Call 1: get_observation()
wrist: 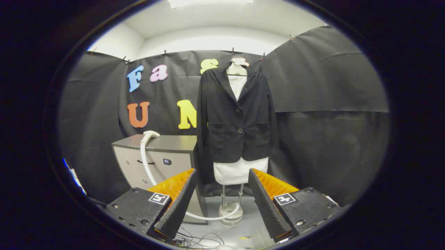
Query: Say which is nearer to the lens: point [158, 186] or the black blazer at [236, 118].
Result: Point [158, 186], by the look of it.
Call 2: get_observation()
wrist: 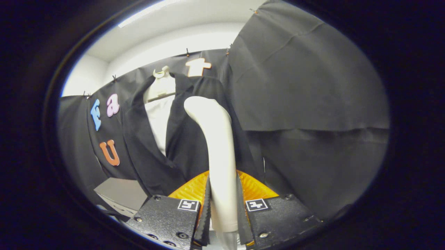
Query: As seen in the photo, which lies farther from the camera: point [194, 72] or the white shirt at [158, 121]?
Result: That's point [194, 72].
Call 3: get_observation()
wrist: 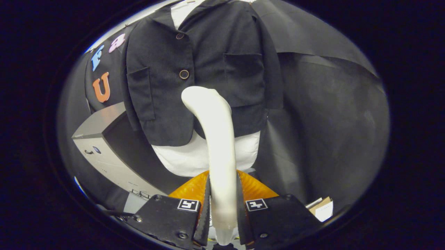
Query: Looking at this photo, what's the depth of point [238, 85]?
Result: Estimated at 208mm.
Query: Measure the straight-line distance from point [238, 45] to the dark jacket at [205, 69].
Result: 91mm
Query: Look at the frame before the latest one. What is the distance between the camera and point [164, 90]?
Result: Roughly 313mm.
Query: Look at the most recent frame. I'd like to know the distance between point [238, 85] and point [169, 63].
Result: 147mm
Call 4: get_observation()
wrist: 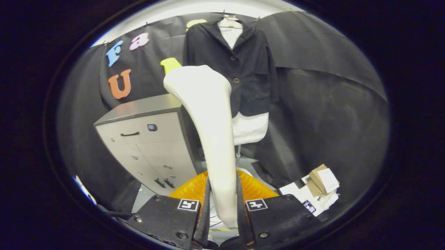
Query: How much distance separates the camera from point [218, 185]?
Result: Around 101mm.
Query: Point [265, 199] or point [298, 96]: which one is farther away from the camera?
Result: My answer is point [298, 96].
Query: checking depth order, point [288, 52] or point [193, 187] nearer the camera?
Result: That would be point [193, 187].
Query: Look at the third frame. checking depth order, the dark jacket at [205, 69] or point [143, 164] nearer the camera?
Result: Should be the dark jacket at [205, 69].
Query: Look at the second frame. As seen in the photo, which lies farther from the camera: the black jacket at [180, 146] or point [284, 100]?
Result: Point [284, 100] is farther.
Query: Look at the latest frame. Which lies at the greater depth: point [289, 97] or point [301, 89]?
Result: Probably point [289, 97].
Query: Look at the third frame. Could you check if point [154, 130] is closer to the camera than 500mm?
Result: Yes
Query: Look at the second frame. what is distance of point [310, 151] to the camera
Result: The camera is 322mm from point [310, 151].
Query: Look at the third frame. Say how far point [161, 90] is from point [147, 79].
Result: Somewhere around 46mm.
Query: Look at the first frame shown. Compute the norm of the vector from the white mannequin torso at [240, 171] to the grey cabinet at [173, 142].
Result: Somewhere around 398mm.
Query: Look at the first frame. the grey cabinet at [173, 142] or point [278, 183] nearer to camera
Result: Going with point [278, 183].
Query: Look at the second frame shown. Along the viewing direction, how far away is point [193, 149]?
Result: The depth is 295mm.
